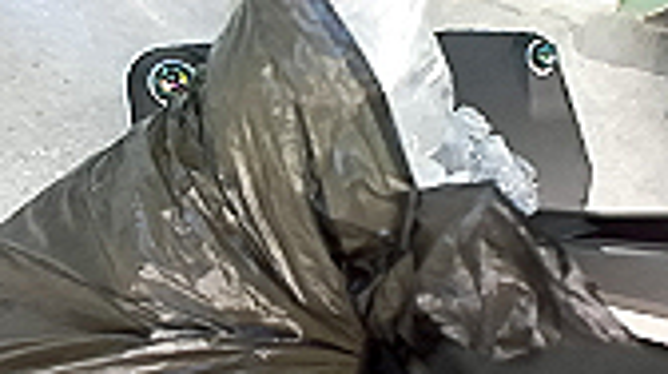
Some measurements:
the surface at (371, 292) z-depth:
12.0 cm.
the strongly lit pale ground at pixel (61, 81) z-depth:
60.5 cm.
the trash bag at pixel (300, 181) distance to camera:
12.2 cm.
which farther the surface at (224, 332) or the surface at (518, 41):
The surface at (518, 41).
